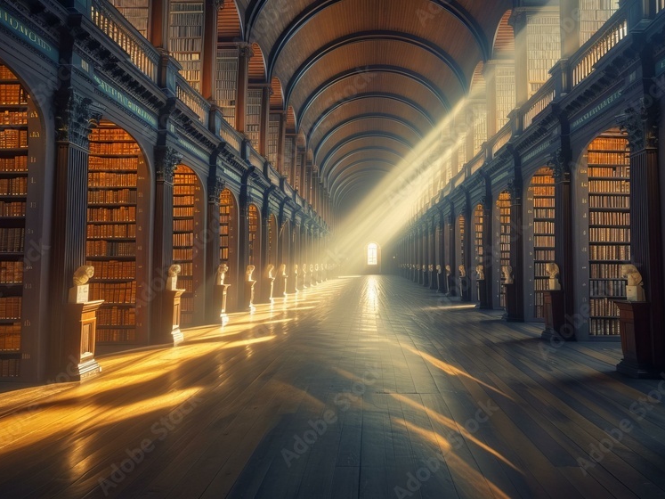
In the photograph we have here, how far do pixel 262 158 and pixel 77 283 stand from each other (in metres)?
9.12

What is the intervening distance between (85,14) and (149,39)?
2456 mm

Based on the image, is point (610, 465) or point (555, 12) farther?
point (555, 12)

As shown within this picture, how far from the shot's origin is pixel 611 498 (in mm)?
2303

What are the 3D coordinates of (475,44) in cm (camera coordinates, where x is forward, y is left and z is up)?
(1346, -439, 623)

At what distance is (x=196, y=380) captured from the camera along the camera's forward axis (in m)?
5.10

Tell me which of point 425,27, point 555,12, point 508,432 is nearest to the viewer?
point 508,432

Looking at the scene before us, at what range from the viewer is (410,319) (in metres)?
10.1

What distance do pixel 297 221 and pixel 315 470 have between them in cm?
1839

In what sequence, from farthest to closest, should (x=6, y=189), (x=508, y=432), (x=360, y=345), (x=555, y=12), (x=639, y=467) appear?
(x=555, y=12)
(x=360, y=345)
(x=6, y=189)
(x=508, y=432)
(x=639, y=467)

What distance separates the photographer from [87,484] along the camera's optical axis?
2.74 metres

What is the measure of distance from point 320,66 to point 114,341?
551 inches

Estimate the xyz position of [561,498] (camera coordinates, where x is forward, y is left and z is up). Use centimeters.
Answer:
(231, -122, -133)

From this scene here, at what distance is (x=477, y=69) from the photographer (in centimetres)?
1377

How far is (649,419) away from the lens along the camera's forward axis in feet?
11.4

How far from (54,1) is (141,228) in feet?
11.2

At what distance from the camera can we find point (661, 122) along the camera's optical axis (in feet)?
16.3

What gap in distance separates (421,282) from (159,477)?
2233cm

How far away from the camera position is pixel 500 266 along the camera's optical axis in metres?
11.7

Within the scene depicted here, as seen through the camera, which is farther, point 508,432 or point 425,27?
point 425,27

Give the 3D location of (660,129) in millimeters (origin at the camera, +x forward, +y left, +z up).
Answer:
(4976, -3859, 1409)

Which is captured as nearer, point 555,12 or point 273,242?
point 555,12

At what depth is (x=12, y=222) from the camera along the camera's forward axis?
5.76m
